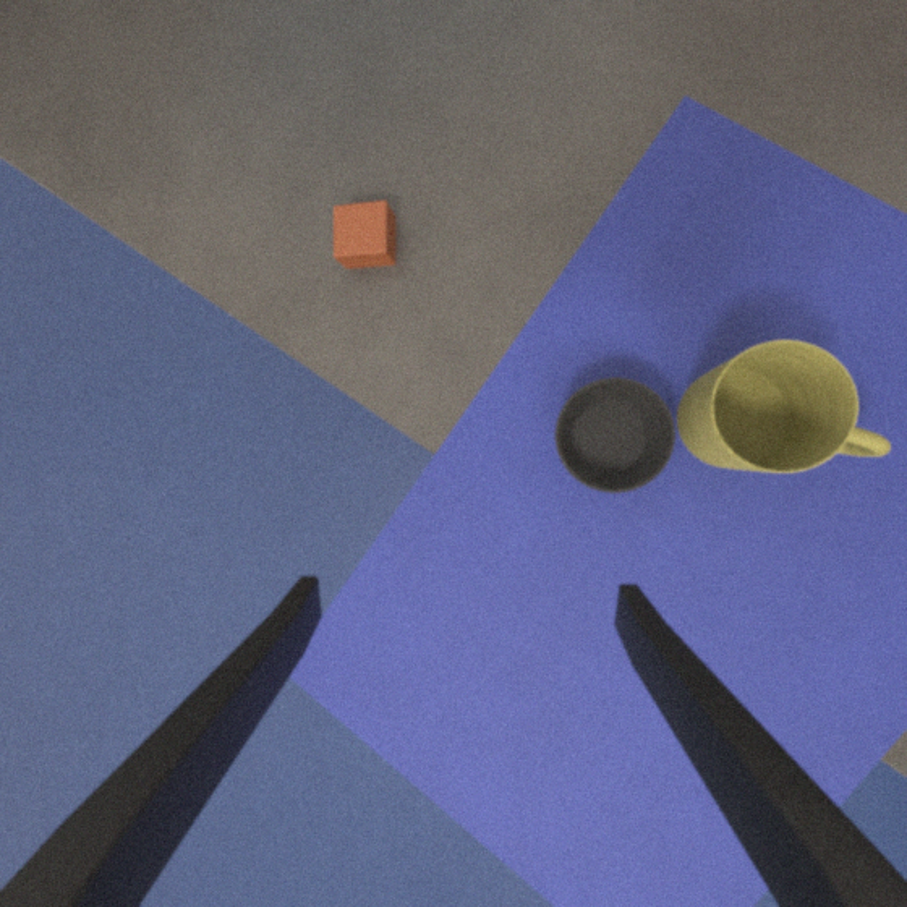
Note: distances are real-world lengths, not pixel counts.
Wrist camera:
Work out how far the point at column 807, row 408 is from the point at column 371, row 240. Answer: 13.3 inches.
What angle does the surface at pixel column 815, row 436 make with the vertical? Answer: 1 deg.
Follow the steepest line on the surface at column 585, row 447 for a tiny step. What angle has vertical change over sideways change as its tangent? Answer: 1 deg.
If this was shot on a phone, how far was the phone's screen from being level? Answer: 10 deg.
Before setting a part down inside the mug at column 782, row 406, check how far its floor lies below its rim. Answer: 3.0 inches.
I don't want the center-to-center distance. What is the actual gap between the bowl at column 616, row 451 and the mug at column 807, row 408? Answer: 0.4 inches.
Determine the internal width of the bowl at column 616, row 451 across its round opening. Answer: 3.1 inches.
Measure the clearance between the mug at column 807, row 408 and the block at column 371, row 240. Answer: 10.0 inches.
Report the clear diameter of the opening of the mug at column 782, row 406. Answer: 3.0 inches.
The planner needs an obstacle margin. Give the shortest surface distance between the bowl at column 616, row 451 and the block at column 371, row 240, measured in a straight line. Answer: 7.3 inches.
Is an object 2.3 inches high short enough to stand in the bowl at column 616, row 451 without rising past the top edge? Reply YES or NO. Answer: NO.
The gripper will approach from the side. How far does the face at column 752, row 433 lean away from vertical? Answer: 90 deg.
